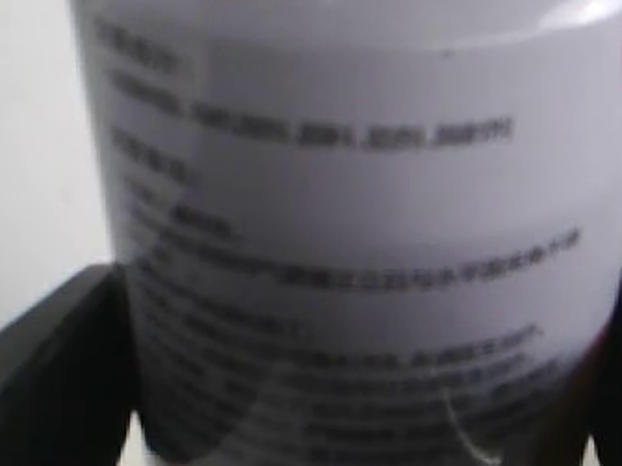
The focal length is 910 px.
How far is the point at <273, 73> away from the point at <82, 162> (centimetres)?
roughly 16.1 centimetres
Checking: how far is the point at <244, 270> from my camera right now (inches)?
roughly 3.4 inches
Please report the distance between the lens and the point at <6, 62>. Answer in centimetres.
roughly 21.1 centimetres
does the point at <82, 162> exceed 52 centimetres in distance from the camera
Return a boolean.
false
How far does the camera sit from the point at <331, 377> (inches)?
roughly 3.6 inches
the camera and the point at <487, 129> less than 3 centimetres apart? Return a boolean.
false
